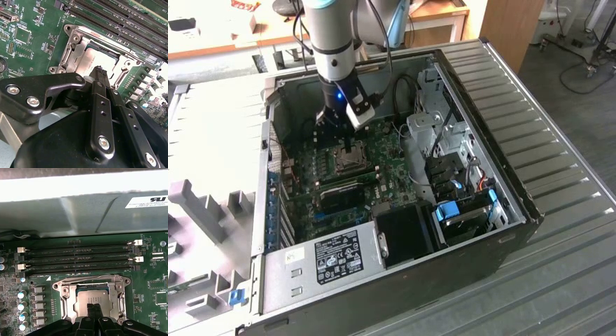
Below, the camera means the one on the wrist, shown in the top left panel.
The chip at (97, 62) to the spot at (31, 47), how far? [millimetres] Format: JSON

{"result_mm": 81}

I need to know if the spot at (127, 35) is closer than 62 millimeters to the camera. Format: JSON

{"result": false}

How far would I have to move to get from the spot at (140, 156) to the spot at (127, 35) in a straight line? [millimetres] Format: JSON

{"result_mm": 127}

From the camera's point of view, is the spot at (140, 156) or the chip at (97, 62) farther away? Format: JSON

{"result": "chip at (97, 62)"}

The spot at (58, 91) or the spot at (147, 85): which one is farther away from the camera? Format: JSON

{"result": "spot at (147, 85)"}

